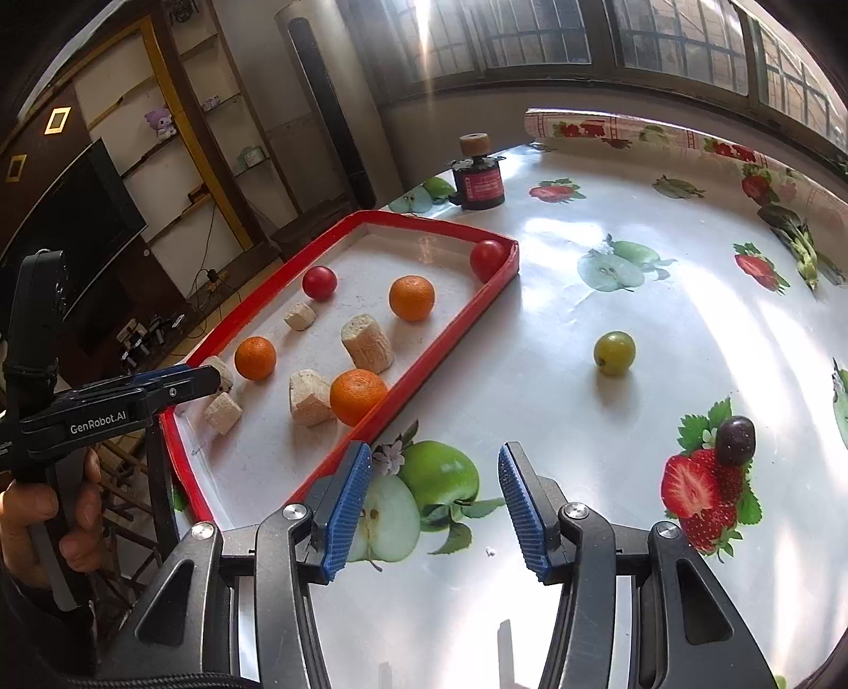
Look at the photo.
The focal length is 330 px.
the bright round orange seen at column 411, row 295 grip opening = 3.3 cm.
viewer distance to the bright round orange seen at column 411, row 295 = 22.9 cm.
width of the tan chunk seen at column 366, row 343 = 2.7 cm.
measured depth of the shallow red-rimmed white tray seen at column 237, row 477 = 19.5 cm.
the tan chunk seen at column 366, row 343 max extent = 4.1 cm.
